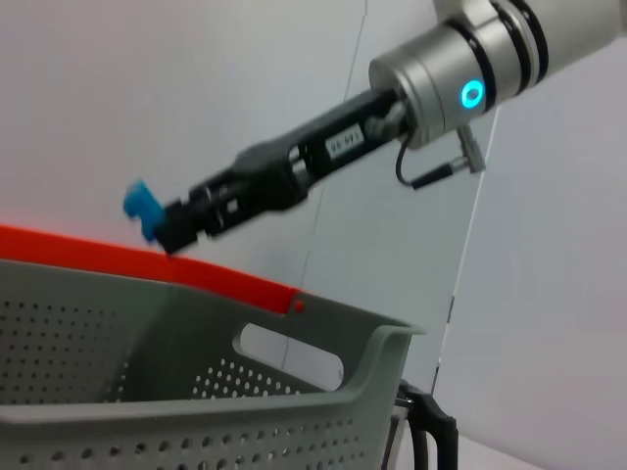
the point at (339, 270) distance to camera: 0.721 m
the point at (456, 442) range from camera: 0.519 m
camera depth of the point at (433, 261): 0.897 m
